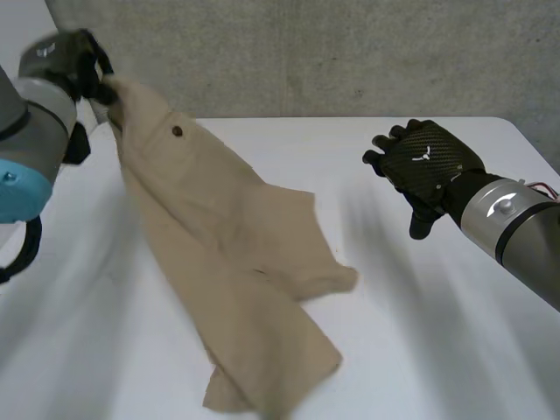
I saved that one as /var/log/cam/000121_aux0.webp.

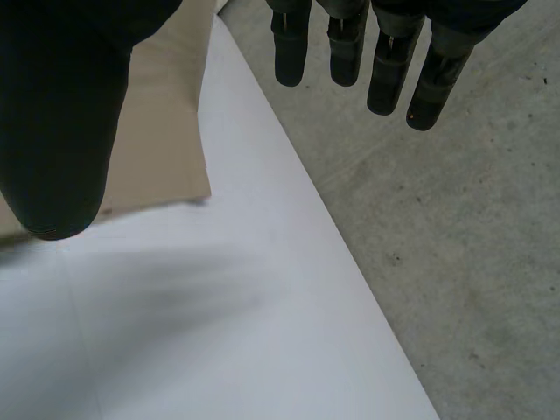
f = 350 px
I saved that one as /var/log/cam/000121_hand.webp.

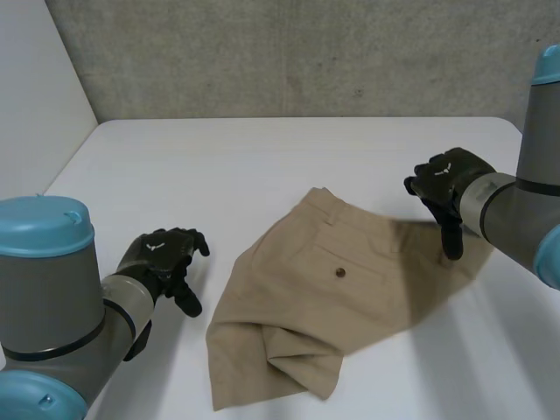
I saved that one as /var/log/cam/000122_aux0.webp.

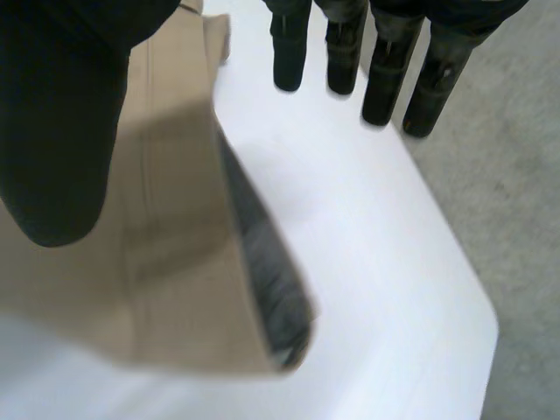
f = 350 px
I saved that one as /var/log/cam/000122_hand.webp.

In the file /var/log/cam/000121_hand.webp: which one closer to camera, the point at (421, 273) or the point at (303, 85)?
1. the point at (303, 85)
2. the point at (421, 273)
2. the point at (421, 273)
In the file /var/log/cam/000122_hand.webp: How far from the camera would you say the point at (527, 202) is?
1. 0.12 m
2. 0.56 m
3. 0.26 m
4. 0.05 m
2. 0.56 m
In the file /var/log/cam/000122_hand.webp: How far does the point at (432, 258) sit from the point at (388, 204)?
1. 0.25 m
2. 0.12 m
2. 0.12 m
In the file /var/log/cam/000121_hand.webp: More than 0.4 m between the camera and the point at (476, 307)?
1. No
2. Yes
2. Yes
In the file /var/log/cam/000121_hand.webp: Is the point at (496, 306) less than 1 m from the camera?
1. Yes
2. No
1. Yes
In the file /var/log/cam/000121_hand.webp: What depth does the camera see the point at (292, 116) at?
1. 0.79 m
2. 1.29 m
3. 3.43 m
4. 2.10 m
1. 0.79 m
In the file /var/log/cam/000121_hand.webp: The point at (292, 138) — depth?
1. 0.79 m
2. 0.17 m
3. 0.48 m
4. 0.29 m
1. 0.79 m
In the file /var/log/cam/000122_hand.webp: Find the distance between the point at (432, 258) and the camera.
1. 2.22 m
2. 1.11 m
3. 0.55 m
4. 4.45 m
3. 0.55 m
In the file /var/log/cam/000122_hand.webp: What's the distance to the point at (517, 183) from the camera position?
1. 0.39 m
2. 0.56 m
2. 0.56 m
